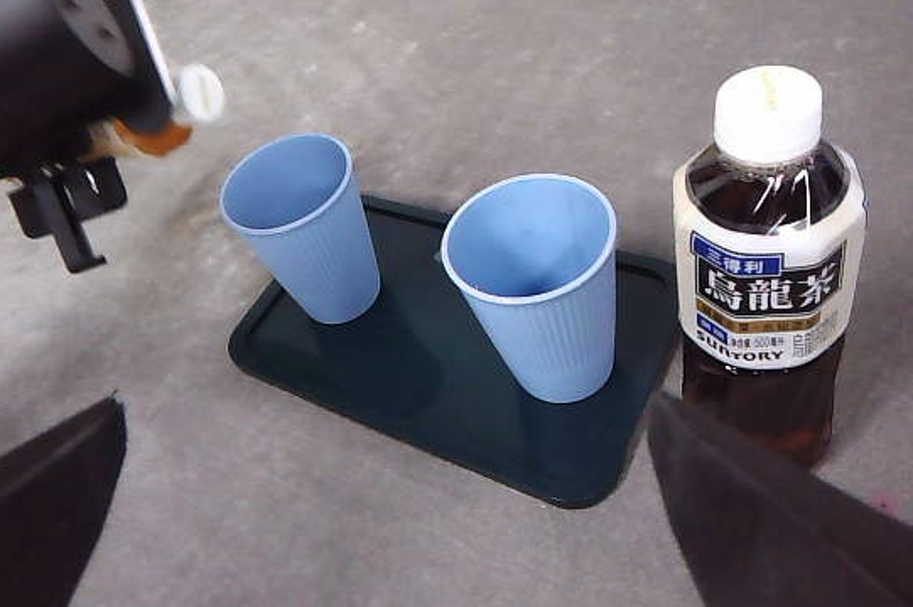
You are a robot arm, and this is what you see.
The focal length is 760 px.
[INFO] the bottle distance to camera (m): 0.247
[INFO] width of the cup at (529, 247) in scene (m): 0.074
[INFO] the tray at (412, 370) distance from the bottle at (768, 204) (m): 0.254
